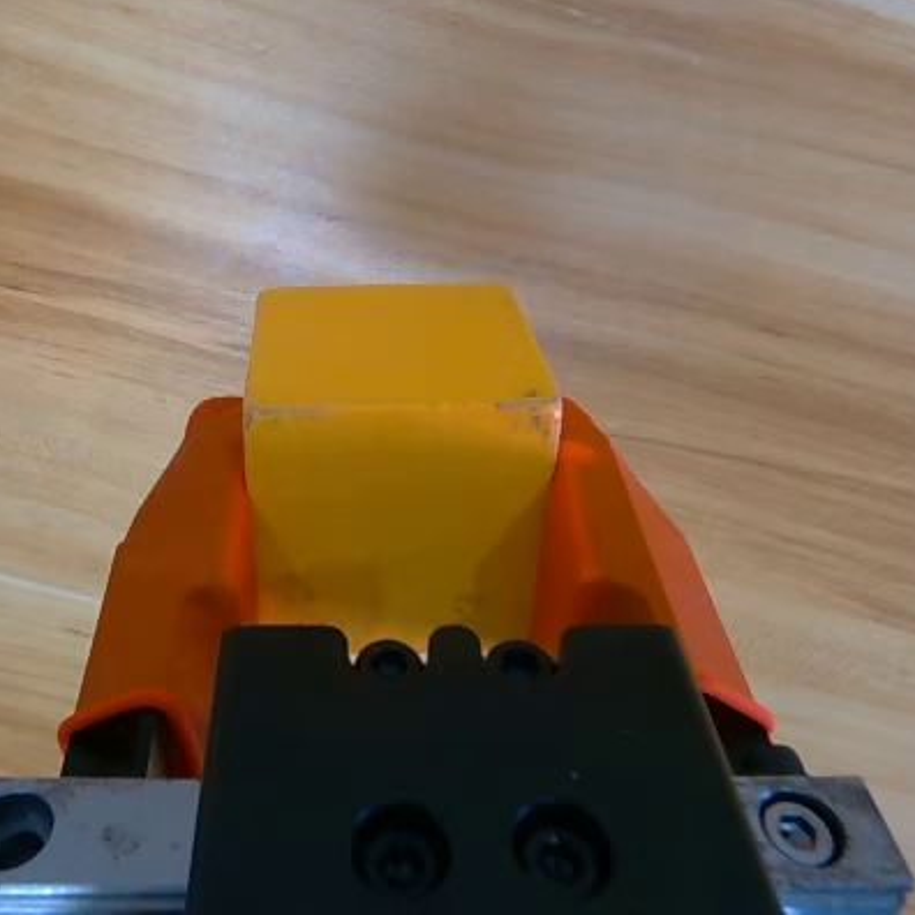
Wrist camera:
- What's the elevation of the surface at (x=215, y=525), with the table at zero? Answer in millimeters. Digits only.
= 132
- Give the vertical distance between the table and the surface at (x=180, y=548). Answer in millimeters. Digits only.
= 136
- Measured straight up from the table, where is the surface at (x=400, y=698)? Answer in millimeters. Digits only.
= 166
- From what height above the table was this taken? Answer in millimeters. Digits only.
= 225
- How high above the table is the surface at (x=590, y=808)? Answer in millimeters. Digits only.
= 175
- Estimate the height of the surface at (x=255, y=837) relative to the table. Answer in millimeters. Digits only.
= 179
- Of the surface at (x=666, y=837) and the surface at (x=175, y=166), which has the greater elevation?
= surface at (x=666, y=837)
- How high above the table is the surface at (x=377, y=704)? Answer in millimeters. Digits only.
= 167
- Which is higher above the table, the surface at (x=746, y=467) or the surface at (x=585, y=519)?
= surface at (x=585, y=519)
